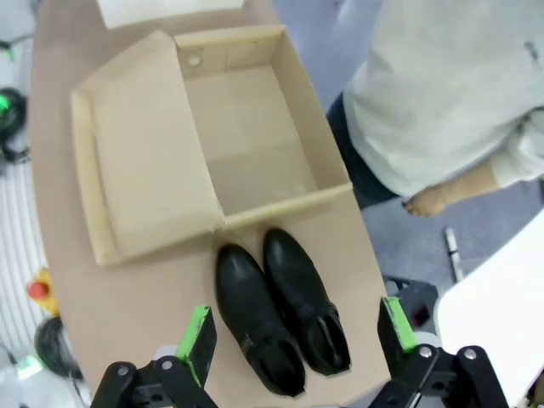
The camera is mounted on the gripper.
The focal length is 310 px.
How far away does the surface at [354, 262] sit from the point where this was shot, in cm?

Roughly 57.6 centimeters from the viewpoint.

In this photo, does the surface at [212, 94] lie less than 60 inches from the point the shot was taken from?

Yes

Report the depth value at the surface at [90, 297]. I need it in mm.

448 millimeters from the camera.

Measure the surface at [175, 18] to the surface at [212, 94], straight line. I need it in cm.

That's roughly 24.2 centimeters.

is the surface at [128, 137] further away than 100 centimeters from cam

No

